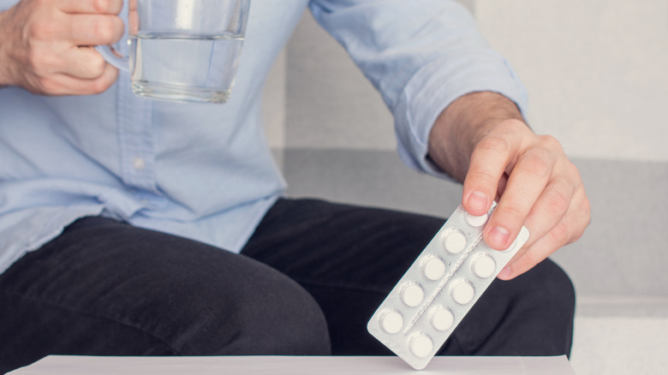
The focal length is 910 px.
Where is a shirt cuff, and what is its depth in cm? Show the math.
Location: (444, 92)
Endpoints: (396, 139), (501, 56)
Size in pixels = sqrt((501 - 396)**2 + (139 - 56)**2) = 134 px
True size ~ 9.4 cm
Depth = focal length * true size / size in pixels = 910 * 9.4 / 134 = 63.8 cm
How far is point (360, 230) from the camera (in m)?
0.661
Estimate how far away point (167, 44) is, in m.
0.480
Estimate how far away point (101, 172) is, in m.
0.660
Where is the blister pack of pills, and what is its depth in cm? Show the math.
Location: (440, 288)
Endpoints: (390, 348), (495, 203)
Size in pixels = sqrt((495 - 390)**2 + (348 - 203)**2) = 179 px
True size ~ 8.9 cm
Depth = focal length * true size / size in pixels = 910 * 8.9 / 179 = 45.2 cm
